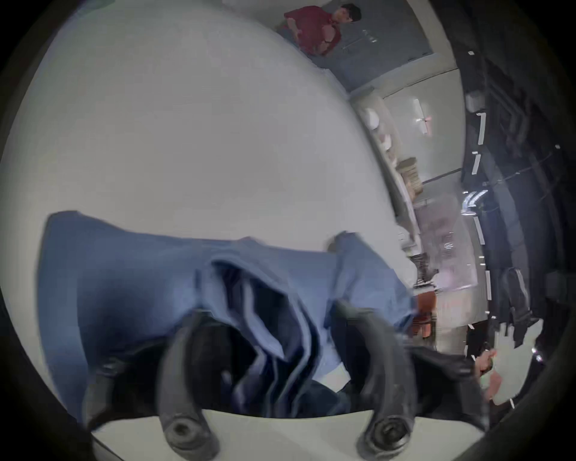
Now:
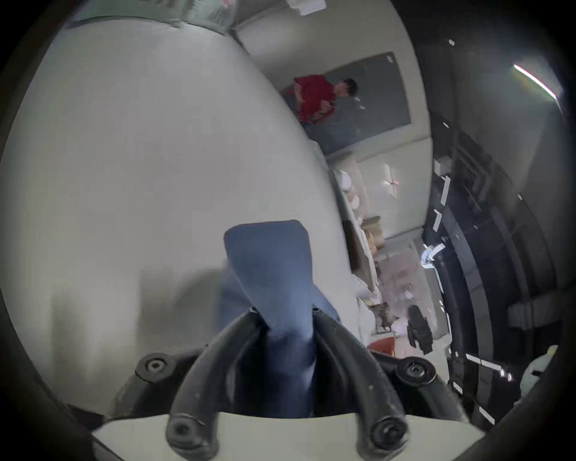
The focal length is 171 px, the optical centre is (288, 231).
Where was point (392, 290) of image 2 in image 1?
[431, 240]
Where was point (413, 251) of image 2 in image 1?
[453, 197]
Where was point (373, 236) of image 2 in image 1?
[411, 181]
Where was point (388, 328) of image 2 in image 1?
[428, 281]
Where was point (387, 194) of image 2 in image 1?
[420, 133]
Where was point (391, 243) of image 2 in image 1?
[429, 187]
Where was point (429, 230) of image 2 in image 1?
[467, 174]
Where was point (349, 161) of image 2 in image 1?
[374, 97]
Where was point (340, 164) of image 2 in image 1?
[363, 101]
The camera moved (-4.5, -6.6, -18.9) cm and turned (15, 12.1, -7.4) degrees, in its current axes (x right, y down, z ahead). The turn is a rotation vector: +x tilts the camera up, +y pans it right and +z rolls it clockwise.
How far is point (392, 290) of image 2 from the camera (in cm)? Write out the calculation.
Same point in image 1: (431, 240)
Lens distortion: too large to triangulate
Depth: about 590.6 cm
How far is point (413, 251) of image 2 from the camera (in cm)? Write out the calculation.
Same point in image 1: (453, 197)
Lens distortion: too large to triangulate
Depth: about 558.9 cm
